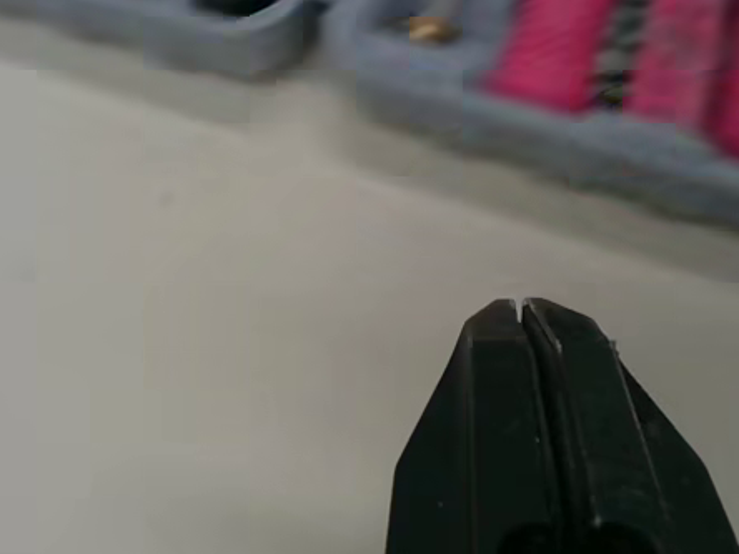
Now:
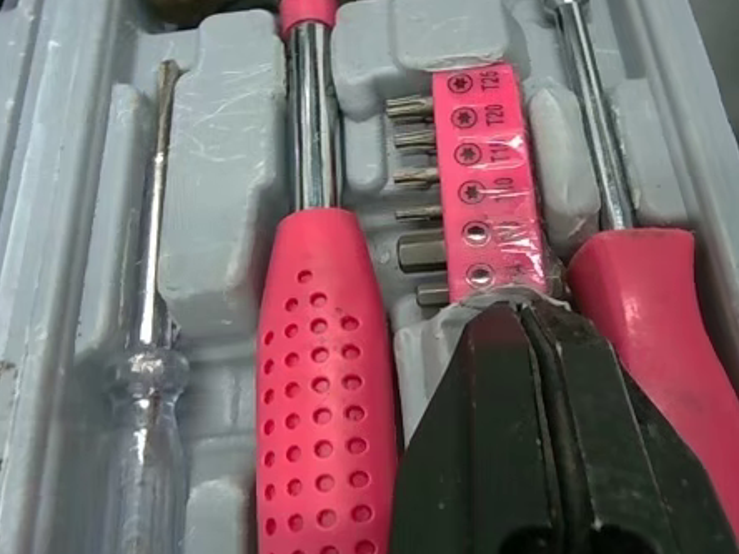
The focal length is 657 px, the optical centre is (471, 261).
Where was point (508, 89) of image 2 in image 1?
out of view
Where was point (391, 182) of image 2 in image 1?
out of view
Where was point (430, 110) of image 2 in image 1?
out of view
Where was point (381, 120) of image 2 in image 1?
out of view
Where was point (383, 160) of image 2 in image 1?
out of view
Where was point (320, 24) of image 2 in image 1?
out of view
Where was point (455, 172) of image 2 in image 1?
out of view
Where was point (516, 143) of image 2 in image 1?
out of view
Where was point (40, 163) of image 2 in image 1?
out of view
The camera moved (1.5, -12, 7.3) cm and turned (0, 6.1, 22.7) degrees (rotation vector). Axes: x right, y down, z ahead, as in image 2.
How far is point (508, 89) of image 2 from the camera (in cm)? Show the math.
Same point in image 1: out of view, so can't triangulate
Depth by eye ≈ 11.4 cm
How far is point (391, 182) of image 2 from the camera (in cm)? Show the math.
Same point in image 1: out of view, so can't triangulate
Depth by eye ≈ 11.6 cm
